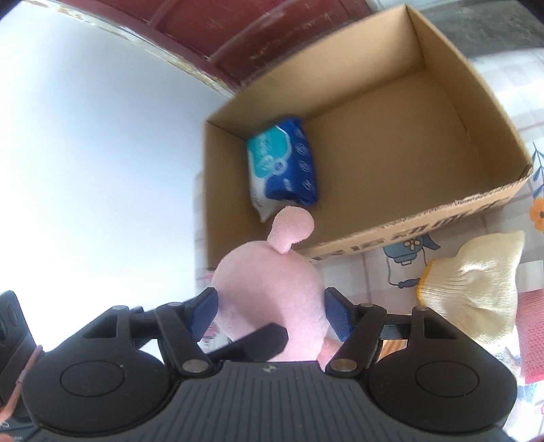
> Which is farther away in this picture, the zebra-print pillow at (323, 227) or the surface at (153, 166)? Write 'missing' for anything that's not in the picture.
missing
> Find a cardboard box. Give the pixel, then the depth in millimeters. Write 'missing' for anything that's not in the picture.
(424, 217), 153mm
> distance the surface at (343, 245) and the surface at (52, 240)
694mm
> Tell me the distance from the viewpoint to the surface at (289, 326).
121mm
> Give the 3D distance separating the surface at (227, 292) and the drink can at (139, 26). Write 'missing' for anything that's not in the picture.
missing
